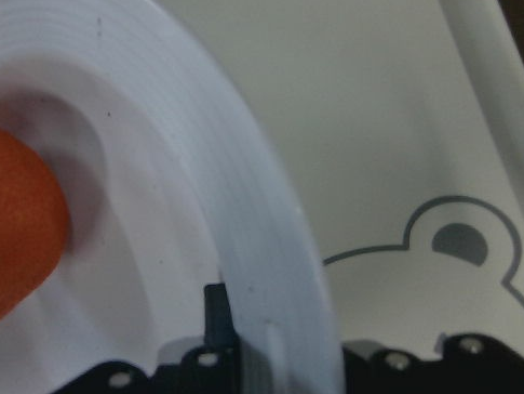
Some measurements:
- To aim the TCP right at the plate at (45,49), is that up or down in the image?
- Up
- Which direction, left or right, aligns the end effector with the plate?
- Left
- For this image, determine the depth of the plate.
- 0.156 m
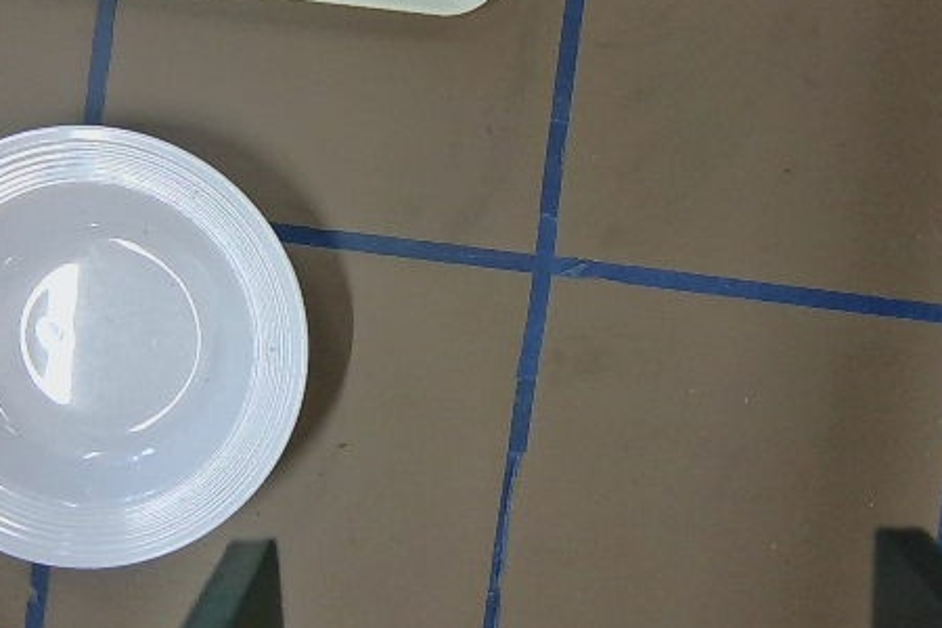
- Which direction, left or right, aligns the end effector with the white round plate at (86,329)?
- Left
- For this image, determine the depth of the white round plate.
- 0.507 m
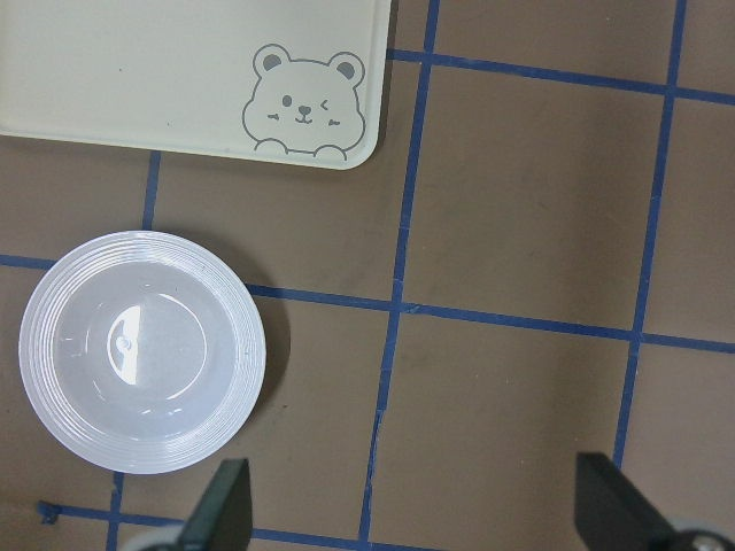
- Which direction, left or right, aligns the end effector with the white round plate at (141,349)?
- Left
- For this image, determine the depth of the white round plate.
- 0.505 m
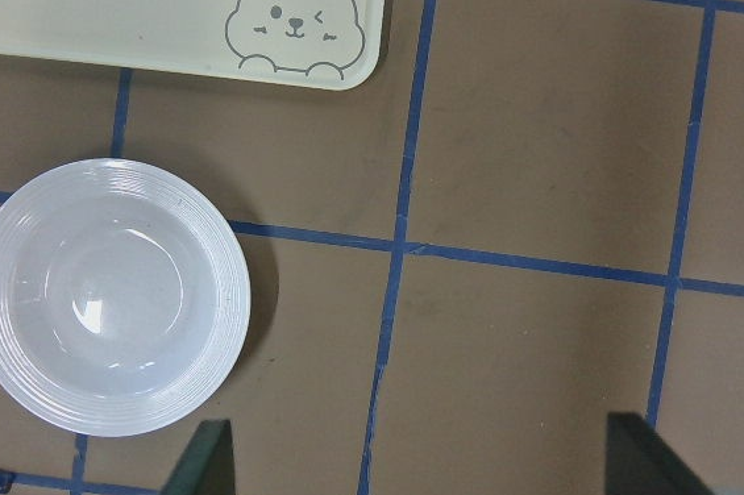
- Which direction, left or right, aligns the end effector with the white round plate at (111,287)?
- Left
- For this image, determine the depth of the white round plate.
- 0.508 m
